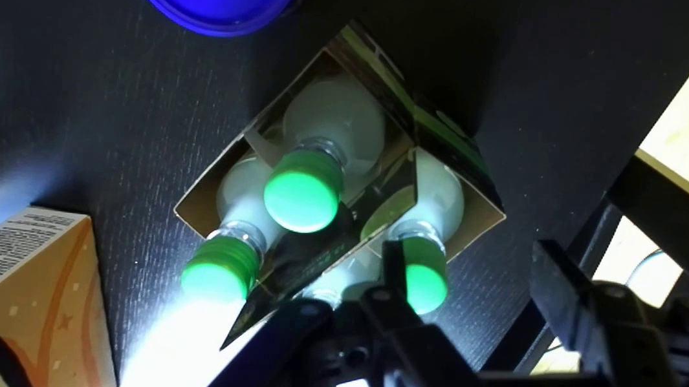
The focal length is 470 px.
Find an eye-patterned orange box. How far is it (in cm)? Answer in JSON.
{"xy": [42, 376], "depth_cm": 32.5}
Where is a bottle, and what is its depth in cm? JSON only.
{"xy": [335, 119], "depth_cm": 19.6}
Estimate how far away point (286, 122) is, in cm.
20.4
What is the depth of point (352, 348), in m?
0.12
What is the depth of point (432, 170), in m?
0.21
